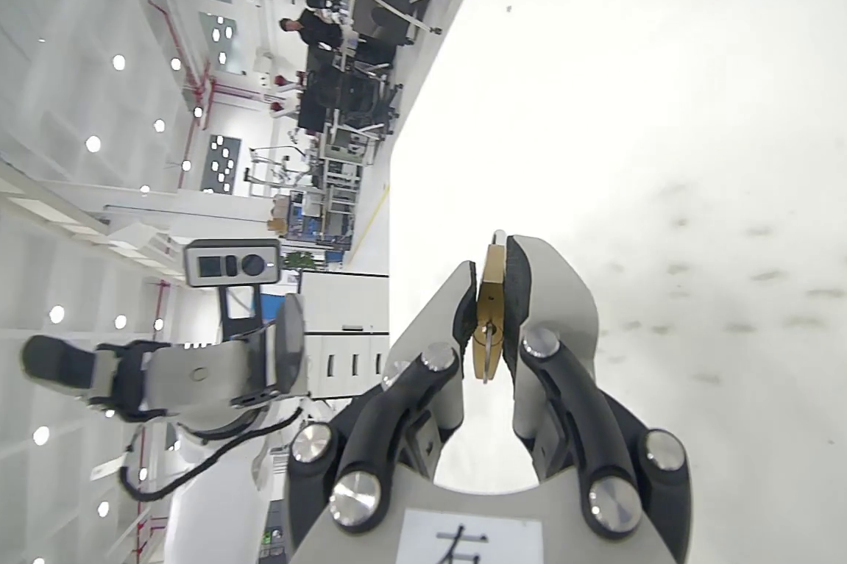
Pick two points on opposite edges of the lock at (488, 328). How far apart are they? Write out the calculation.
Physical size: about 4.6 cm
Edge pixels: (482, 379), (500, 245)
Apparent size = sqrt((500 - 482)^2 + (379 - 245)^2) = 135 px
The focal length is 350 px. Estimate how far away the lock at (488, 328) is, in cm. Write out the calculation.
Depth = focal length * physical size / apparent size = 350 * 4.6 / 135 = 11.9 cm
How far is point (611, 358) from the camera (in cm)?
14.7
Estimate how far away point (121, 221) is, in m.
3.40
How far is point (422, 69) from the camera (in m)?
3.13
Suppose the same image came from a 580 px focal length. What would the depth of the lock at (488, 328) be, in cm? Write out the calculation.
Depth = focal length * physical size / apparent size = 580 * 4.6 / 135 = 19.8 cm
